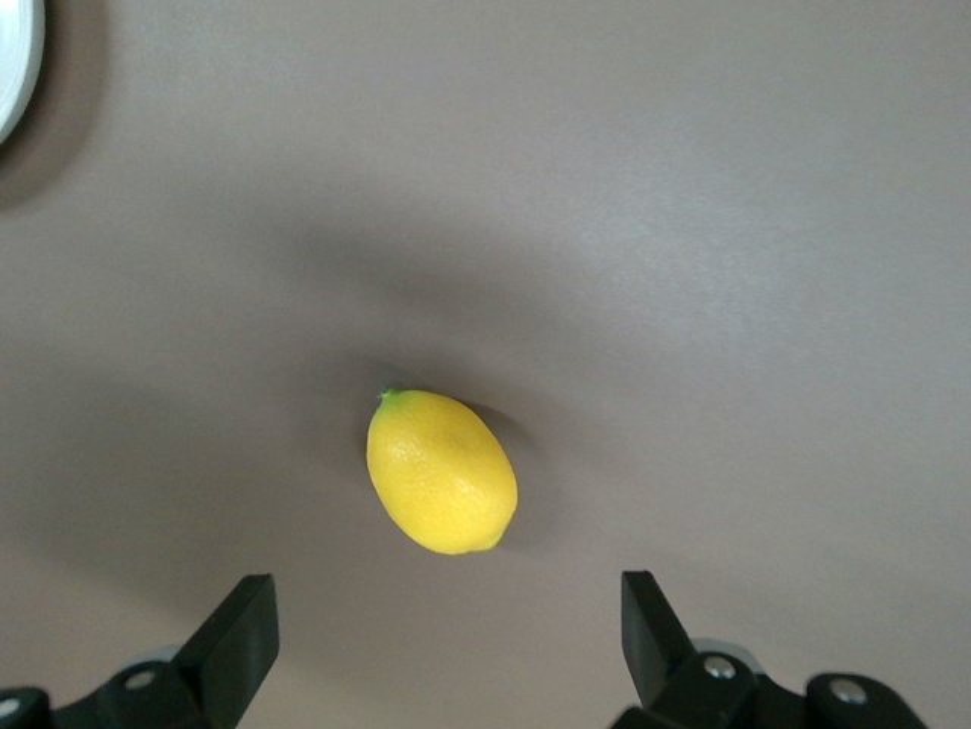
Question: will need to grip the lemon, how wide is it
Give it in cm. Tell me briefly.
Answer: About 6.9 cm.

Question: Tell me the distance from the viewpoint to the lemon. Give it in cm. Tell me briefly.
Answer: The lemon sits about 27.1 cm away.

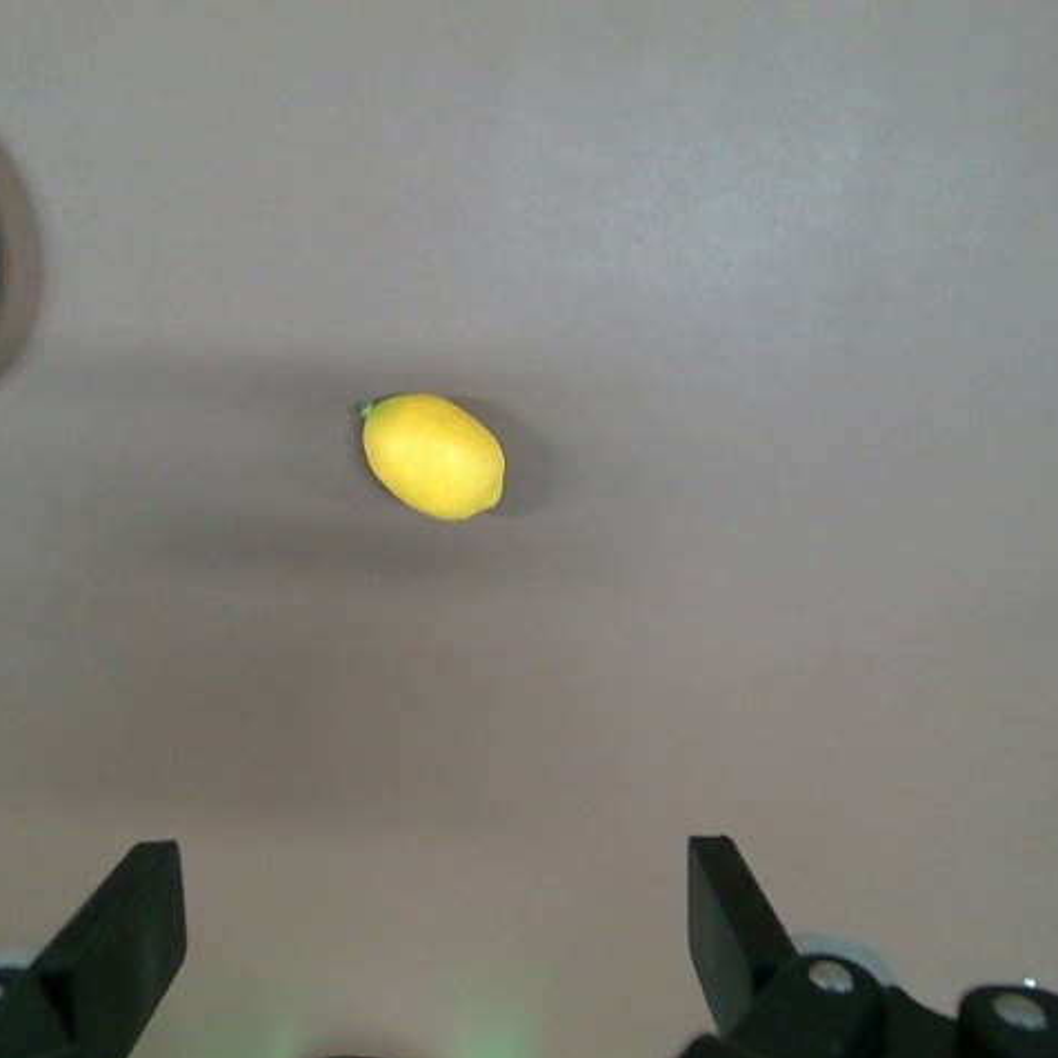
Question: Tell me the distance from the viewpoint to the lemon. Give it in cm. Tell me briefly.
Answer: The lemon sits about 47.9 cm away.

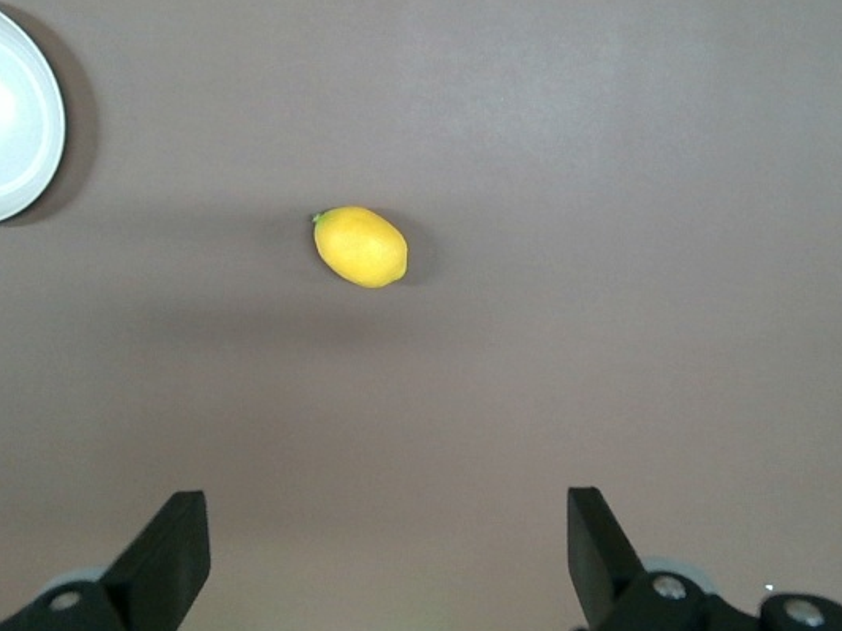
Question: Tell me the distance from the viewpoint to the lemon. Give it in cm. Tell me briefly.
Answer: The lemon sits about 52.2 cm away.

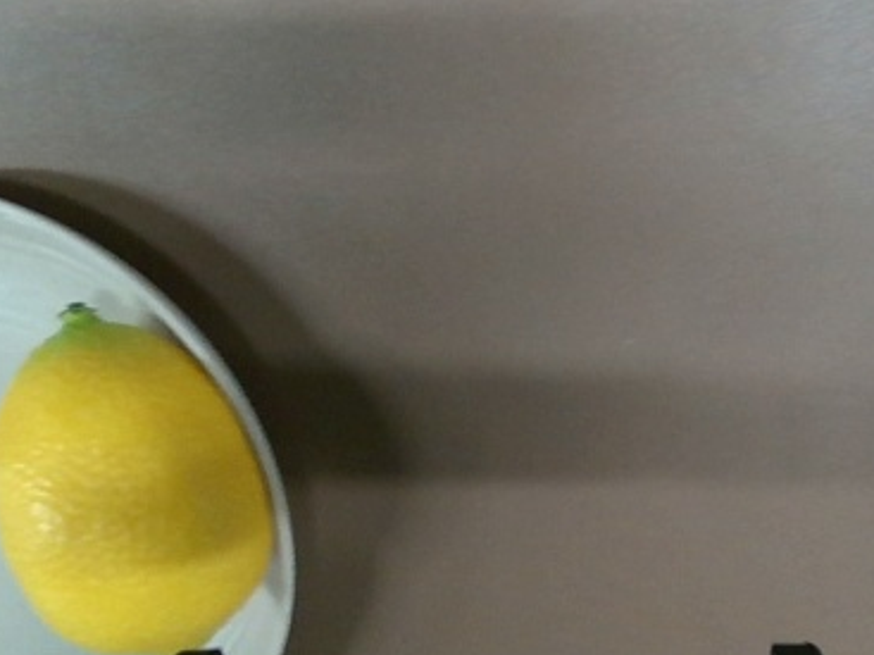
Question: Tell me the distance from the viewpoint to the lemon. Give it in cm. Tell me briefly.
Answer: The lemon sits about 22.7 cm away.

